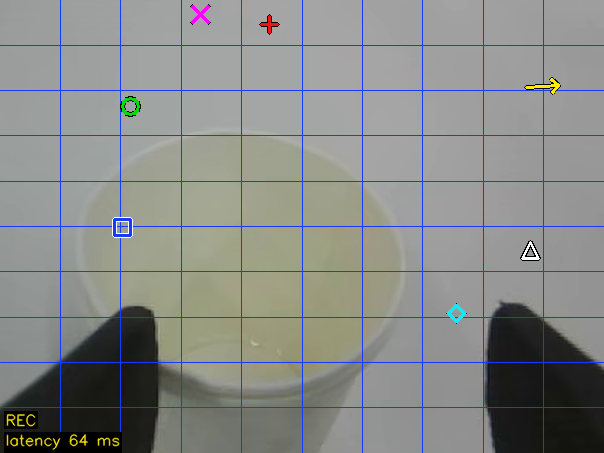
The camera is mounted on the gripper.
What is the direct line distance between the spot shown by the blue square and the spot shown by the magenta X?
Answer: 249 millimeters
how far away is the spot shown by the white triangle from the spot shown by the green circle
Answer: 184 millimeters
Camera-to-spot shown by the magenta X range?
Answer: 380 millimeters
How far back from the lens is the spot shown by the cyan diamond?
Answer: 245 millimeters
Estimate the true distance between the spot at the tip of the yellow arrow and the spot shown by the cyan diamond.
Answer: 183 millimeters
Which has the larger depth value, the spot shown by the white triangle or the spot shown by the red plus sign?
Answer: The spot shown by the red plus sign
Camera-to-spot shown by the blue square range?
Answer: 162 millimeters
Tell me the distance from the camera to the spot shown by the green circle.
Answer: 311 millimeters
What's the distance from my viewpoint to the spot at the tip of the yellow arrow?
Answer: 368 millimeters
